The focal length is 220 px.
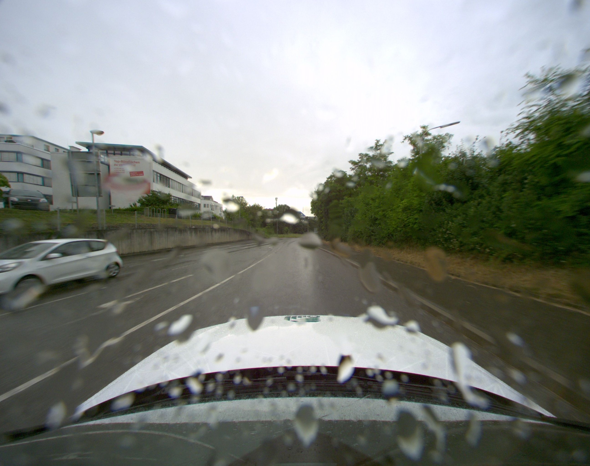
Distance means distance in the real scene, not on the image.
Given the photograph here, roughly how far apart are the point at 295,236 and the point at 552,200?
7529 cm

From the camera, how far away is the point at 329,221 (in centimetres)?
3157

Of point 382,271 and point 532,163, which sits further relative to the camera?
point 382,271

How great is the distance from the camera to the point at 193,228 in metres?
24.6

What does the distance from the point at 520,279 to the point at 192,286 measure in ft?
27.8

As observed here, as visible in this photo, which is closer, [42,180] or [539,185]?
[539,185]

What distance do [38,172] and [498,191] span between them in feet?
222

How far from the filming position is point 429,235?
31.9 ft

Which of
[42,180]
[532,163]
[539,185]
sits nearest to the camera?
[532,163]

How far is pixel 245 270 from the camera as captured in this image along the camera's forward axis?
9.19 m

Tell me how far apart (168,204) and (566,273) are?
130 ft

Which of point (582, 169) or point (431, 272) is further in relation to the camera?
point (431, 272)

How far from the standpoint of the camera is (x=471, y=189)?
9.03 m

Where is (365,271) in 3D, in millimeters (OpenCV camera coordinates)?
(2492, 1475, 8245)

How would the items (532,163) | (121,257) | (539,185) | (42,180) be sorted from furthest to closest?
(42,180), (121,257), (539,185), (532,163)

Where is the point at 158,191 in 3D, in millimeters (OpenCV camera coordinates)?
(-21622, -6191, 33940)

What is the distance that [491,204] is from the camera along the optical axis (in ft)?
23.5

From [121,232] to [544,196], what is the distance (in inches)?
836

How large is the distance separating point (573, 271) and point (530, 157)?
2.77 meters

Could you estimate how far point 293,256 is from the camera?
14721 mm

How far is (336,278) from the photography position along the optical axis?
24.4 feet

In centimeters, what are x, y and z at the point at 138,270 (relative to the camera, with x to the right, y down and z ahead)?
(-697, 165, 958)

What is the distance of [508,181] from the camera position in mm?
6425
